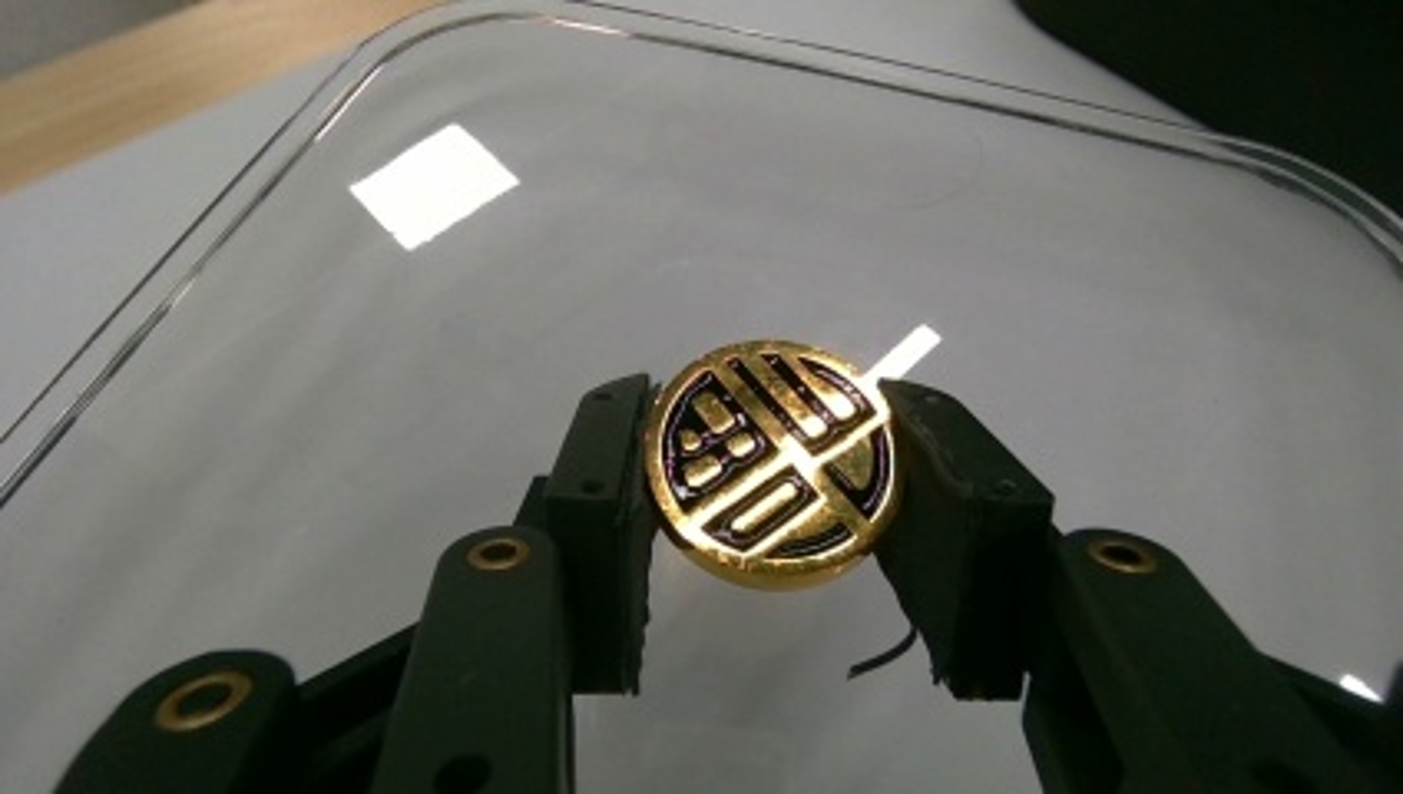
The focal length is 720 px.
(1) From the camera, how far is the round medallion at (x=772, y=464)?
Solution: 9.2 cm
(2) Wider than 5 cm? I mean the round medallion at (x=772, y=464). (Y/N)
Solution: N
